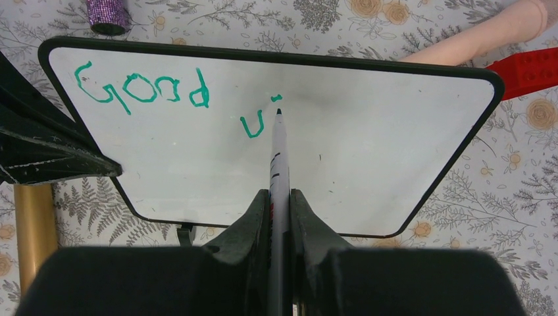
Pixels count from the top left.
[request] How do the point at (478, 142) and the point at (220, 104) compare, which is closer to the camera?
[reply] The point at (220, 104).
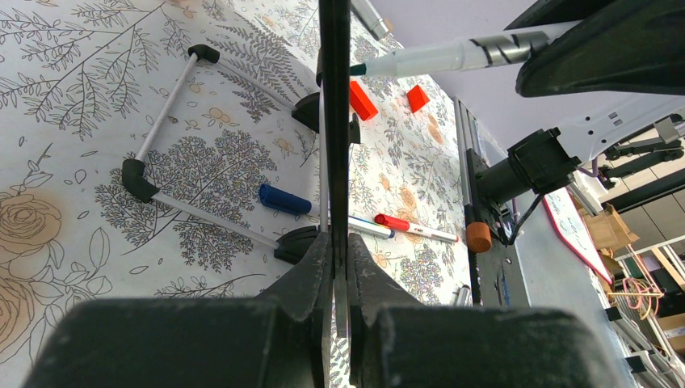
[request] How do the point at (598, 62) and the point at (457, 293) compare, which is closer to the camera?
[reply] The point at (598, 62).
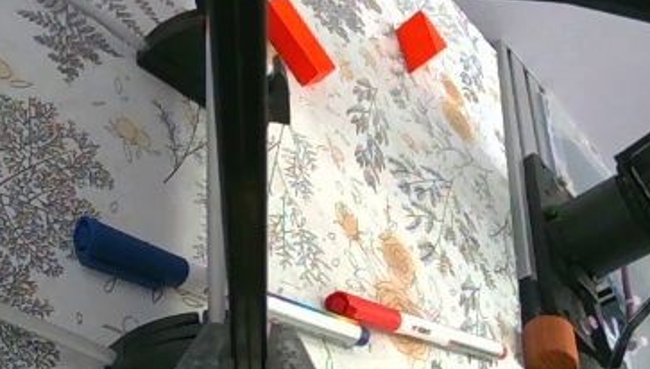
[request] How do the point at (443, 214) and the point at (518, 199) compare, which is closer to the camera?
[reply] The point at (443, 214).
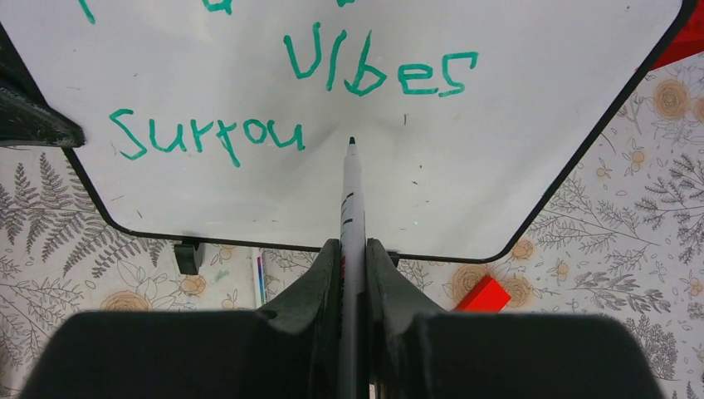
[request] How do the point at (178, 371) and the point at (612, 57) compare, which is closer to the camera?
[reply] The point at (178, 371).
